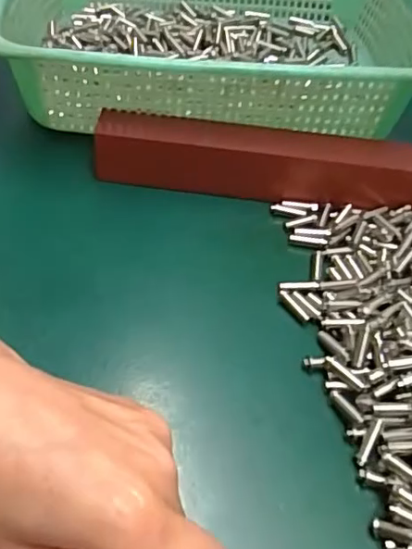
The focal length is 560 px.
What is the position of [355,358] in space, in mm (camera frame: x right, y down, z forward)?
(71, 40, 274)

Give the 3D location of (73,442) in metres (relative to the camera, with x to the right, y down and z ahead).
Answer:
(-0.041, 0.052, 0.177)

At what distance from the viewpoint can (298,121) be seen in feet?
1.13

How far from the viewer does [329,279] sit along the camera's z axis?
1.015ft

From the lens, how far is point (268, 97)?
0.33m

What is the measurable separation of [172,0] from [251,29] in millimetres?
74

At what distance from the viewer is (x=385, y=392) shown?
0.26m

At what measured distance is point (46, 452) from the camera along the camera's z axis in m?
0.17

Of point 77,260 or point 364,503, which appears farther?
point 77,260

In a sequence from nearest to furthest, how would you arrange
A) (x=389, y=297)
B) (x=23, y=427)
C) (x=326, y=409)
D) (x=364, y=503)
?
(x=23, y=427) → (x=364, y=503) → (x=326, y=409) → (x=389, y=297)

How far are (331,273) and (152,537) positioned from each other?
183mm

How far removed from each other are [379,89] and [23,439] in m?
0.27

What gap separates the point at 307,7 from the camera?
0.47 metres

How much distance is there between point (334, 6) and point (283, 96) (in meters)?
0.20

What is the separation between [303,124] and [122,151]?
11.4 cm

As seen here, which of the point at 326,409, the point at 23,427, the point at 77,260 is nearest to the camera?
the point at 23,427

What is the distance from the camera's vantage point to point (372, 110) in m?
0.34

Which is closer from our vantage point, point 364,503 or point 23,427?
point 23,427

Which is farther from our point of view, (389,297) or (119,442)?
(389,297)

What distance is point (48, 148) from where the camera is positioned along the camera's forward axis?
360 millimetres

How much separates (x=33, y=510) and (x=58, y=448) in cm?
1.8

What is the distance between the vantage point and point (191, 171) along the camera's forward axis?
33.6 centimetres

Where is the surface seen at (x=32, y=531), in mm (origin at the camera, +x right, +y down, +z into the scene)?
(-51, 76, 170)
